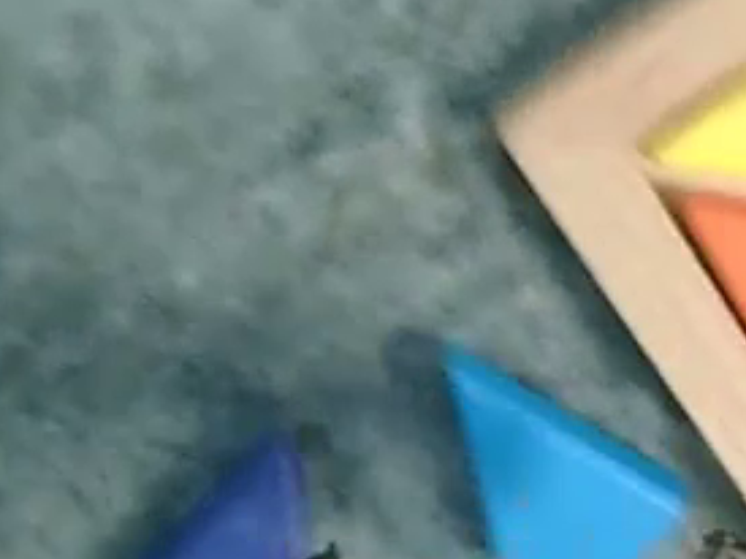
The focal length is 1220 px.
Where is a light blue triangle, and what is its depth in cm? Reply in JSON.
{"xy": [579, 506], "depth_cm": 15.0}
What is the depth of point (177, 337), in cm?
14.9
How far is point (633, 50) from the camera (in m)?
0.123
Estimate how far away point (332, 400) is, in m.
0.152
